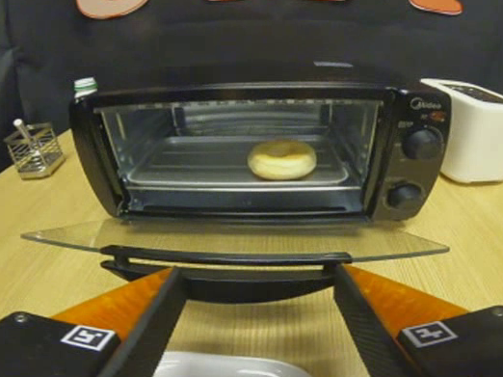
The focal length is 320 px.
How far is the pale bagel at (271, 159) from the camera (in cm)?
39.1
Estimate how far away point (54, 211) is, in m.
0.450
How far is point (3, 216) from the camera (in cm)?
42.7
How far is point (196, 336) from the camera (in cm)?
25.2
